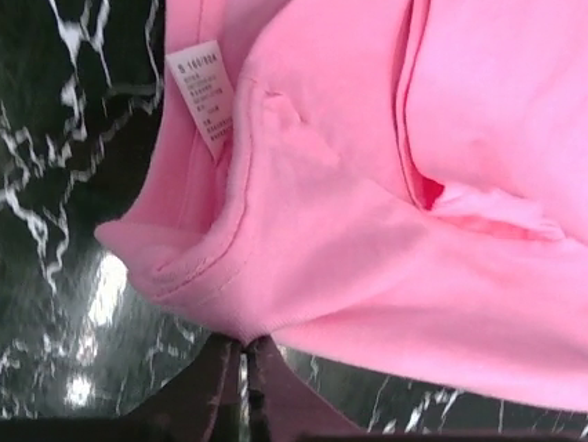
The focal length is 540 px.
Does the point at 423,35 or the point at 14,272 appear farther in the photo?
the point at 423,35

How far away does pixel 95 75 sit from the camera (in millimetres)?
200

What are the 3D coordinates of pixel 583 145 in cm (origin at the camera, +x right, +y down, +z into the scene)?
(14.4, -3.7, 28.3)

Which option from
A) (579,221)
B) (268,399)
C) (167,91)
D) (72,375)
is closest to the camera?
(268,399)

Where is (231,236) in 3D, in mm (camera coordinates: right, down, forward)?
(-18, 5, 150)

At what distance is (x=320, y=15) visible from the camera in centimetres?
21.7

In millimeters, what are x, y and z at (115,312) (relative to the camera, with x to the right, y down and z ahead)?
(-76, 39, 222)

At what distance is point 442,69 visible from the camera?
0.812ft

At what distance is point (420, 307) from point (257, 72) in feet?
0.383

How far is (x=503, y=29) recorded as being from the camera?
255 millimetres

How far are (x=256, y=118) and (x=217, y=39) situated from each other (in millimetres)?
39

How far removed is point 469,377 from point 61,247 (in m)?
0.182

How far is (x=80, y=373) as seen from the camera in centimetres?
22.1

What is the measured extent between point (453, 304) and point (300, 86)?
11.6 centimetres

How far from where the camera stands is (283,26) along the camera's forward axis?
0.208 m

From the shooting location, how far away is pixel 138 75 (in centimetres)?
20.7

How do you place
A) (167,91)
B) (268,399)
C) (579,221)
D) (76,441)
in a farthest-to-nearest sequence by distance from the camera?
1. (579,221)
2. (167,91)
3. (268,399)
4. (76,441)

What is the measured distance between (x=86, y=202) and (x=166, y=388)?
0.136m

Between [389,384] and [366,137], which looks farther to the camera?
[389,384]

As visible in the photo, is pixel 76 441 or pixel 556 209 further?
pixel 556 209

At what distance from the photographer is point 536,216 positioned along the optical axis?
27.0cm

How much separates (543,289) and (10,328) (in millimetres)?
249

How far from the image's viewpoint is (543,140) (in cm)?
27.5
